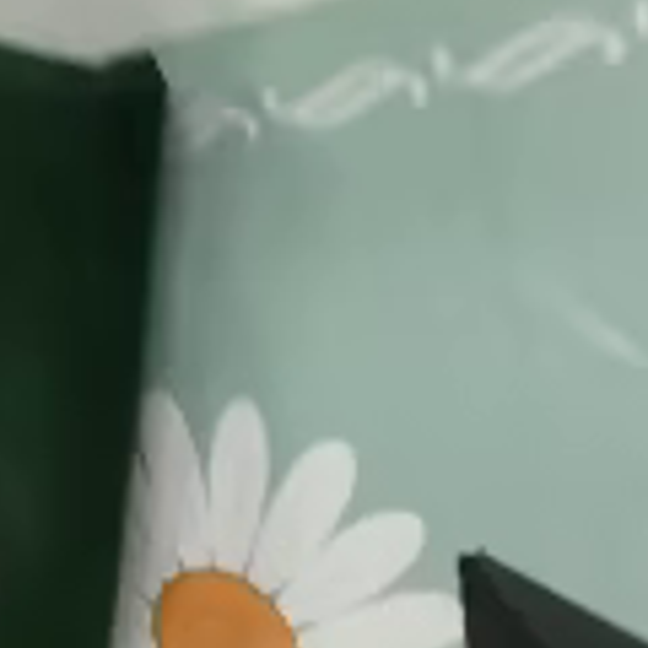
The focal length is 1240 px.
Input: Camera-to-point 510,445 range?
Output: 24.2 centimetres.
Input: I'd like the distance from the camera to point 197,143.
Output: 26.0 centimetres.
Input: Which is farther from the spot the photo was taken from, point 477,629 or point 283,159?
Output: Point 283,159.
Input: How far off is point 51,353 from whoever took this picture?
Output: 28.4 centimetres.
Input: Point 116,283 is how far from the camera?
Output: 27.6 centimetres.
Input: Please report the distance between the lens and point 110,153.
Output: 26.9 centimetres.
